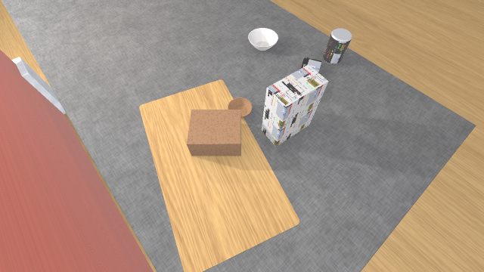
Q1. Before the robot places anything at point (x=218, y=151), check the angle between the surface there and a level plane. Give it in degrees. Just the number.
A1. 90

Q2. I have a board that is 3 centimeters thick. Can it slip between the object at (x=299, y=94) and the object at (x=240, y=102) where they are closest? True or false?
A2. True.

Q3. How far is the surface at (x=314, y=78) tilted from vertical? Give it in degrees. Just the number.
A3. 90

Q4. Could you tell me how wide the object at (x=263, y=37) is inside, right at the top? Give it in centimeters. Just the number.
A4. 12

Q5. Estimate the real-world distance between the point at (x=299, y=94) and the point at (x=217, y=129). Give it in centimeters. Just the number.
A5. 24

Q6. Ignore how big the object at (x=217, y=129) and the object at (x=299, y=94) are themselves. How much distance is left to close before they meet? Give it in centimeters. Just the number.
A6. 6

